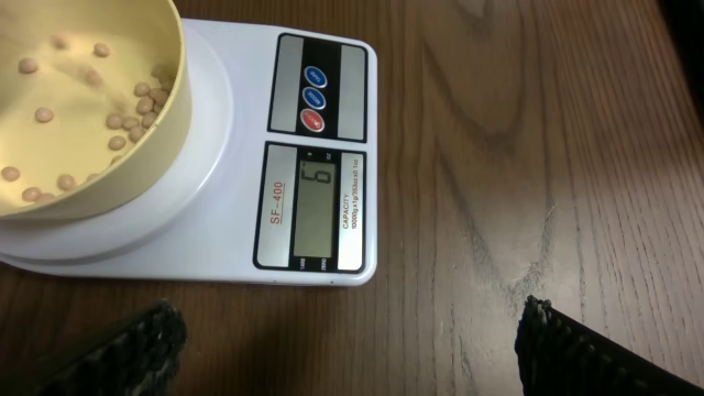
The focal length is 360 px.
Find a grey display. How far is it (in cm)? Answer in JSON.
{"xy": [316, 174], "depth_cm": 19.3}
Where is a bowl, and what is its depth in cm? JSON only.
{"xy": [52, 32], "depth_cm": 17.4}
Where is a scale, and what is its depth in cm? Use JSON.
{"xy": [255, 213], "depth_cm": 17.9}
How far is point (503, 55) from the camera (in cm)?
25.6
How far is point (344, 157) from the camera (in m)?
0.200
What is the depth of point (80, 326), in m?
0.176
